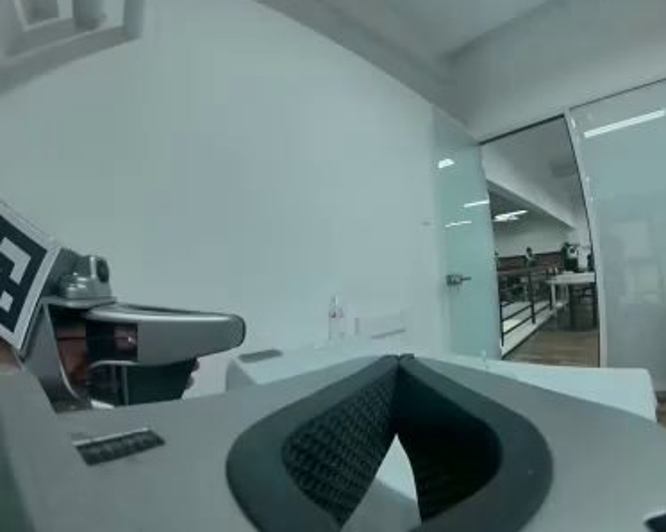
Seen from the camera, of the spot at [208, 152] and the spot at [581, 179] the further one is the spot at [581, 179].
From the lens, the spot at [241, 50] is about 1.1 metres away.
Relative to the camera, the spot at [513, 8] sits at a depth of 1.4 metres.
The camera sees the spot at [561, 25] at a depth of 1.3 metres.
